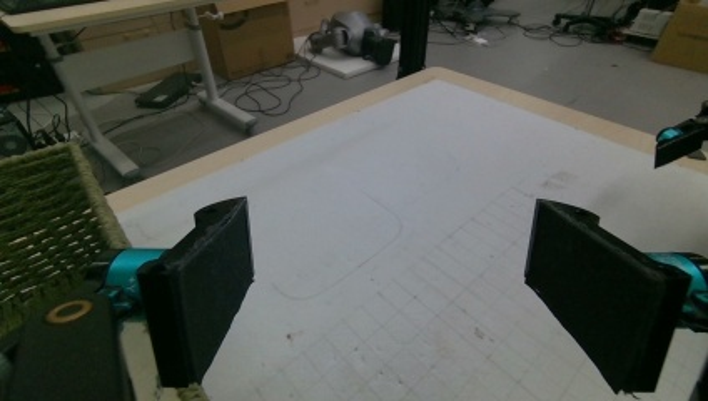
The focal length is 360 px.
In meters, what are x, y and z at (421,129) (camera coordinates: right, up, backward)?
(0.097, 0.102, -0.523)

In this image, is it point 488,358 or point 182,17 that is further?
point 182,17

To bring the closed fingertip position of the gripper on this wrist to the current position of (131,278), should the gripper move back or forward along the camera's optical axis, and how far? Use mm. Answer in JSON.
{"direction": "back", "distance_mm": 39}

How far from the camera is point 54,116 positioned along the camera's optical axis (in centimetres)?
185.8

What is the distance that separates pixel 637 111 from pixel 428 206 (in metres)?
2.165

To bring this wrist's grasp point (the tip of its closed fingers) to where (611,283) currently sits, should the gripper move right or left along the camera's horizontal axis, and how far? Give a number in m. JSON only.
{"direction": "right", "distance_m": 0.040}

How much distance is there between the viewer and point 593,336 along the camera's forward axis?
74 millimetres

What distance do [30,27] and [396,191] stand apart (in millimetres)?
1242

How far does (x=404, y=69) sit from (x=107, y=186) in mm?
1294

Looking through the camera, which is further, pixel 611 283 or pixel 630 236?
pixel 630 236

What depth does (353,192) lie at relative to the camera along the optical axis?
1.353ft

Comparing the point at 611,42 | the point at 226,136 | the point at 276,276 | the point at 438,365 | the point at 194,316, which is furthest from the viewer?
the point at 611,42

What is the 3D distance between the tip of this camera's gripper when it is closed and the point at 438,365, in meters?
0.192

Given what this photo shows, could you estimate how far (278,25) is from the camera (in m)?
2.339

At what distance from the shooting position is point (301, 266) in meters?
0.331

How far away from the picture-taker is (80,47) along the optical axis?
4.815ft

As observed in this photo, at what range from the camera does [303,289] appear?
0.312m

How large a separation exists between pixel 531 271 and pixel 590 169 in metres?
0.426

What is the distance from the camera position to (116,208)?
40.3 centimetres

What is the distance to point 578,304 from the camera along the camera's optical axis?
0.261ft

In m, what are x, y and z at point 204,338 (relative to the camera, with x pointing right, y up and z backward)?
(-0.030, -0.027, -0.071)

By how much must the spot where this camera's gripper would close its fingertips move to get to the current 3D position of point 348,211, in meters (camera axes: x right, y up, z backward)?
(-0.016, -0.004, -0.276)

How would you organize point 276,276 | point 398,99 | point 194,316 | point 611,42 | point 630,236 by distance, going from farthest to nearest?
point 611,42
point 398,99
point 630,236
point 276,276
point 194,316

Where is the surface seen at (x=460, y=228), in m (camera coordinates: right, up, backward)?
(0.108, -0.028, -0.369)

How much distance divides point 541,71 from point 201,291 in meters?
2.780

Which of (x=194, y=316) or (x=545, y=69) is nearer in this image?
(x=194, y=316)

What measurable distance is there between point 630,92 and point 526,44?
3.084ft
